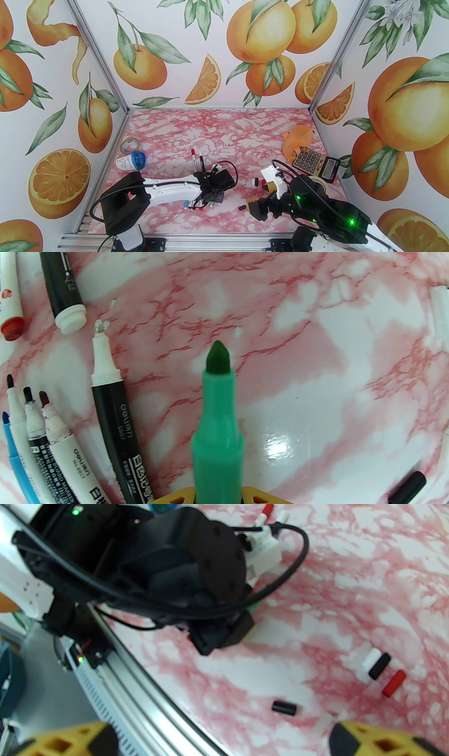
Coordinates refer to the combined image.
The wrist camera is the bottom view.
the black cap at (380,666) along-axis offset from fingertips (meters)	0.152
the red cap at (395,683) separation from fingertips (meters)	0.267
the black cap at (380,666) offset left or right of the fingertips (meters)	0.196 right
